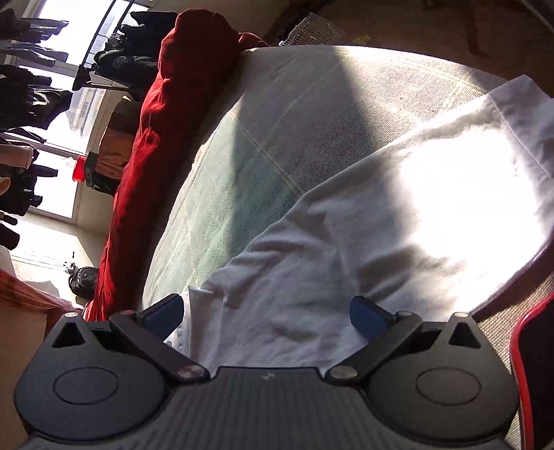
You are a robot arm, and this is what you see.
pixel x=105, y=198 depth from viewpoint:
225.6 cm
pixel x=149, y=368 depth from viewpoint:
5.4 cm
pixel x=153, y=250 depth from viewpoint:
61.3 cm
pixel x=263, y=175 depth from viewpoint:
25.4 cm
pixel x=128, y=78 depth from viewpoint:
103.5 cm
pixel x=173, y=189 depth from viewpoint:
58.9 cm
